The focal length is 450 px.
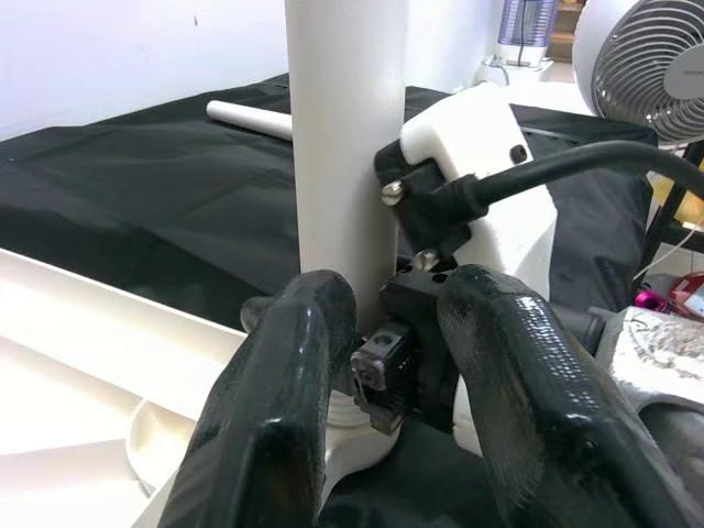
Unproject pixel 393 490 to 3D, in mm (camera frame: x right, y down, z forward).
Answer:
(15, 103, 202)

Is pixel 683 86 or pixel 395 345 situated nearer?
pixel 395 345

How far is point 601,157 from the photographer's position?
0.388ft

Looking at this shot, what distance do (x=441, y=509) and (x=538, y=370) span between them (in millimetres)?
163

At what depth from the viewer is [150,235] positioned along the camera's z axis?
1.122 ft

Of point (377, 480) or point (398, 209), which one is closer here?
point (398, 209)

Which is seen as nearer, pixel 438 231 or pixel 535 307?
pixel 535 307

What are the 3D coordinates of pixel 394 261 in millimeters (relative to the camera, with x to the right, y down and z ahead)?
(14, -1, 175)

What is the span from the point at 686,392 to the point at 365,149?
11.1 cm

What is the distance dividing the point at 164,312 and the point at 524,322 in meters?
0.217

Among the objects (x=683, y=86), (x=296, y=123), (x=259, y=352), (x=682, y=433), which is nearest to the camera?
(x=259, y=352)

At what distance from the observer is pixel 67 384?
222 millimetres

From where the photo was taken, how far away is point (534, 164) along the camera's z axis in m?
0.117

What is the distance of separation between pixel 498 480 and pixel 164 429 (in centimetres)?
18.2

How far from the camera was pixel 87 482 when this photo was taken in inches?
7.46

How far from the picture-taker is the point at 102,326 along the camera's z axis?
25.1 centimetres

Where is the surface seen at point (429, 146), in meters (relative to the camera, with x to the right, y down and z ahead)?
(0.021, -0.034, 0.133)

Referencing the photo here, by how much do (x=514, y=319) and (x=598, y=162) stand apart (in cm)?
7.3

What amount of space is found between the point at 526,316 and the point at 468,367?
28mm

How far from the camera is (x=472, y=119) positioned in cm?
14.0

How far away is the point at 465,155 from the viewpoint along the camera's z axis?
0.434 ft

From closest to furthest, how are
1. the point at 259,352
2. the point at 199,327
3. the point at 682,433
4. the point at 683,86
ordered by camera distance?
the point at 259,352
the point at 682,433
the point at 199,327
the point at 683,86

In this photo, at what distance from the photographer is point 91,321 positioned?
0.835 feet
